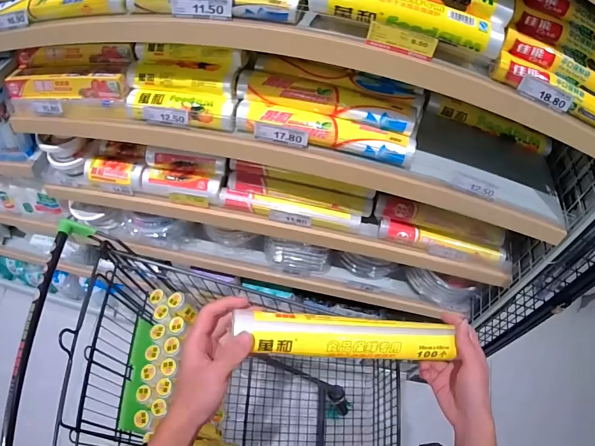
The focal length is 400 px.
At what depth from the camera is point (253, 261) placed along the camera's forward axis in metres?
1.080

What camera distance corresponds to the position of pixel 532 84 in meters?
0.478

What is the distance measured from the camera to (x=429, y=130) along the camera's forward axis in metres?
0.868

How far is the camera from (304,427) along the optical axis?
1.027m

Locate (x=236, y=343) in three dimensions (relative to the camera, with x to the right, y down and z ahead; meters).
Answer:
(-0.064, 0.124, 0.394)

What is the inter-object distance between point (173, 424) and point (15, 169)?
2.983 feet

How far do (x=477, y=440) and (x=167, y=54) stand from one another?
756 millimetres

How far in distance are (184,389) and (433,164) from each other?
531 millimetres

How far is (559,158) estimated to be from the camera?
2.514 ft

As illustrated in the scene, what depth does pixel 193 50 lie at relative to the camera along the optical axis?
626 millimetres

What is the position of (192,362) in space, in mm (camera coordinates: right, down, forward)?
(-115, 147, 396)

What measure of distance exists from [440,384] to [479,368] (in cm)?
7.2

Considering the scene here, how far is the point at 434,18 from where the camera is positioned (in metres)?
0.441

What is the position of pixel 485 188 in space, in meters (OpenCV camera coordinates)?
(0.329, -0.071, 0.643)

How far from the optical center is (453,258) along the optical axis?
33.76 inches

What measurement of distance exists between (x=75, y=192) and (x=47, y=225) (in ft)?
1.096

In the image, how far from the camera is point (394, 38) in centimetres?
48.5
